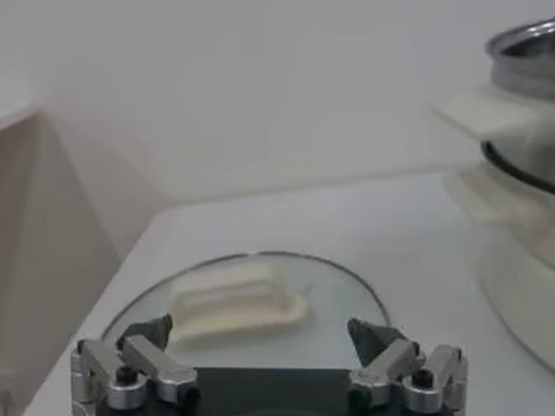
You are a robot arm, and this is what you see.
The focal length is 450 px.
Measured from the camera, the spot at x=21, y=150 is 0.730 m away.
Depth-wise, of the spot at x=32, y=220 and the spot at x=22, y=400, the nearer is the spot at x=32, y=220.
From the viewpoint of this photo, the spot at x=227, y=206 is 0.697 m away.
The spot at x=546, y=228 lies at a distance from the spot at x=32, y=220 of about 0.792 m.
